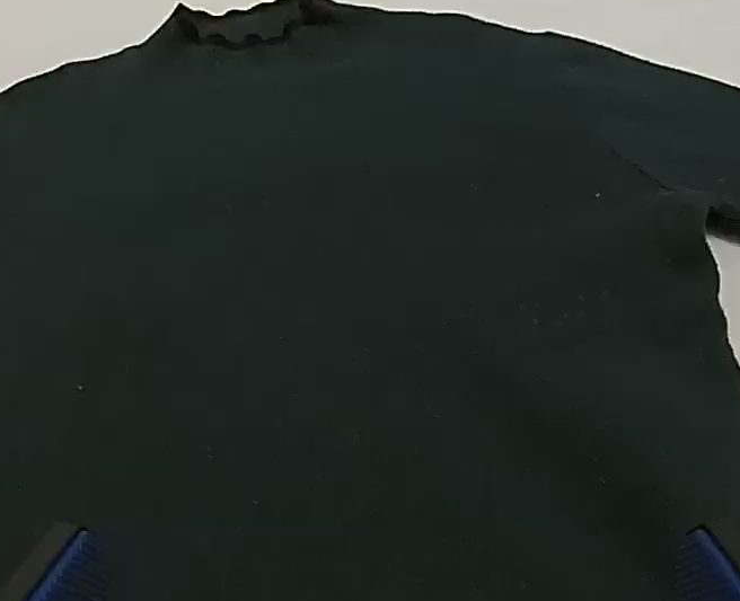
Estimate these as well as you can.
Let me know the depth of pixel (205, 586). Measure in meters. 0.216 m
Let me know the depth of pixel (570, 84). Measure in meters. 0.358 m
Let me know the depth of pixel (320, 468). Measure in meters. 0.241 m
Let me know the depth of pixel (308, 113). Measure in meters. 0.357 m
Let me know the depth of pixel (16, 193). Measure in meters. 0.338 m
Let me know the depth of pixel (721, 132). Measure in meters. 0.330 m
